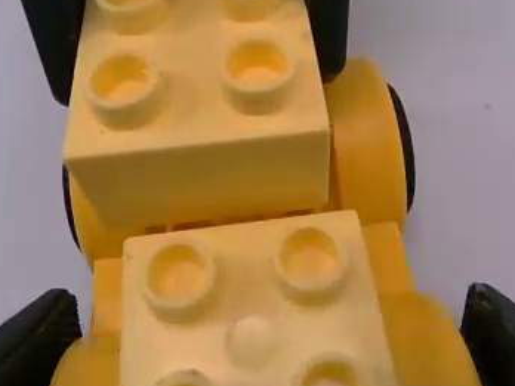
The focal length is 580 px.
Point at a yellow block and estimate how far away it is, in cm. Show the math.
Pixel: (199, 122)
Edges: (70, 103), (319, 77)
Size in the image = sqrt((319 - 70)^2 + (103 - 77)^2) = 250 px
Physical size ≈ 3.2 cm
Distance = focal length * physical size / size in the image = 580 * 3.2 / 250 = 7.4 cm
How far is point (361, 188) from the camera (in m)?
0.096
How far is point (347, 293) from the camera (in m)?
0.071
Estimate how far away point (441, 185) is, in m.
0.125
